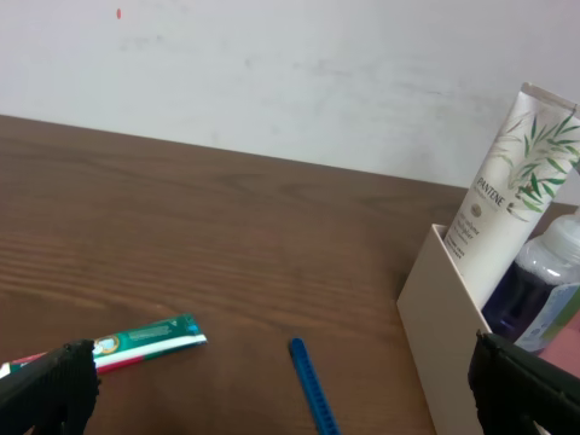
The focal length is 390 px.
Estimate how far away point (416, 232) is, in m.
0.495
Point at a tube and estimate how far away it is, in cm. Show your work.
Position in the image: (551, 127)
Edges: (476, 177), (542, 212)
Apparent span = sqrt((542 - 476)^2 + (212 - 177)^2) = 75 px
Physical span ≈ 4.7 cm
Depth = focal length * physical span / apparent span = 390 * 4.7 / 75 = 24.4 cm
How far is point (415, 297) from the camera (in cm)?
33.4
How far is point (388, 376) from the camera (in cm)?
30.0
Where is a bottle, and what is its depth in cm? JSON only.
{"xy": [556, 272], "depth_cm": 27.8}
